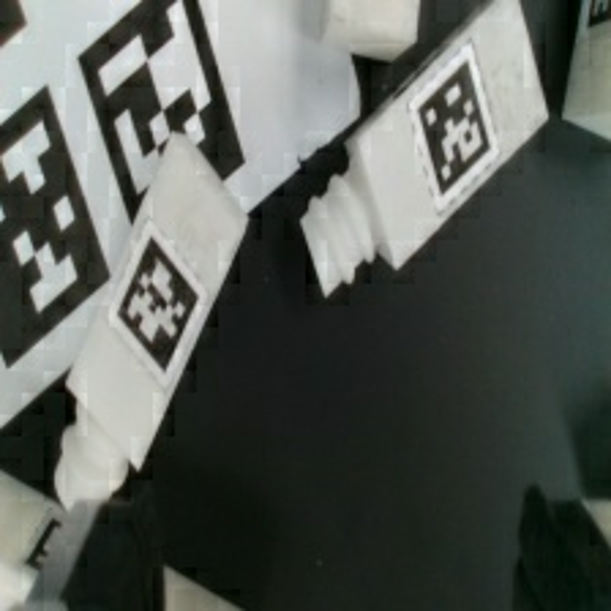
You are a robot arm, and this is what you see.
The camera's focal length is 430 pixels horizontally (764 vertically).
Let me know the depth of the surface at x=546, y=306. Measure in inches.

About 7.7 inches.

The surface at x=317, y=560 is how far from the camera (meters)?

About 0.197 meters.

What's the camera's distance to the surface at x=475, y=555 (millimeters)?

About 204 millimeters.

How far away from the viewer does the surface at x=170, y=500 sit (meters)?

About 0.189 meters.

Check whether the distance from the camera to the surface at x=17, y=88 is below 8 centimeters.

No.

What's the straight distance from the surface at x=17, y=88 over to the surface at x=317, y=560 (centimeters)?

About 16.5 centimeters.

